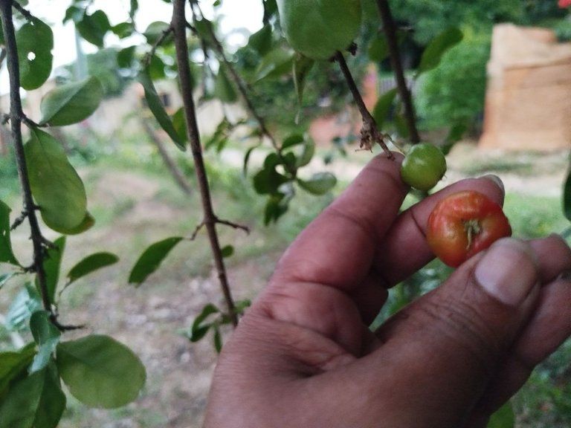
Where along the depth axis is the small green fruit @ <423, 166>, counting from the camera, in m? Tell me briefly. Its depth is about 0.212 metres.
Estimate the camera's range to the surface at <48, 169>. Use m. Tell me briefly. 0.212 metres, roughly.
How far does the surface at <419, 234> lie from the point of view of this shot, in m? Tell me briefly. It's 0.255 metres away.
